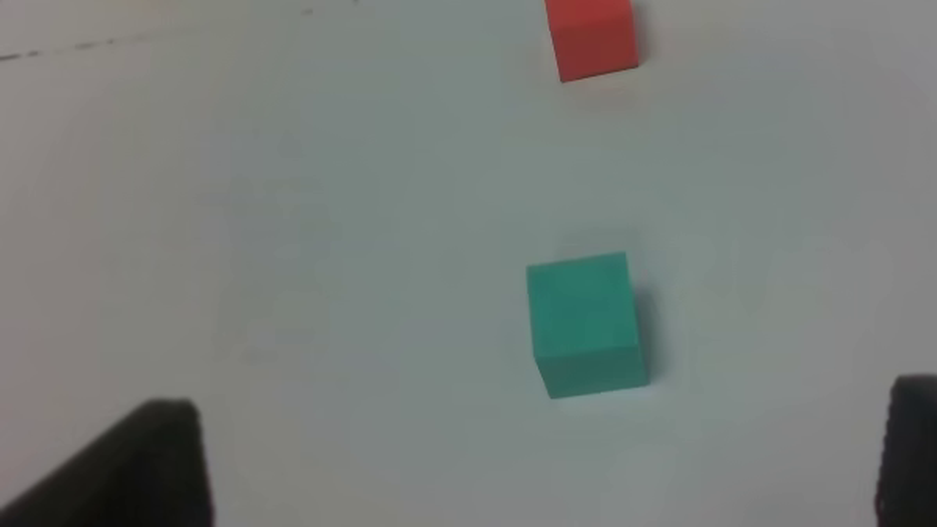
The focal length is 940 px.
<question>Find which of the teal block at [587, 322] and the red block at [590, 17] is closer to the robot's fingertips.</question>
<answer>the teal block</answer>
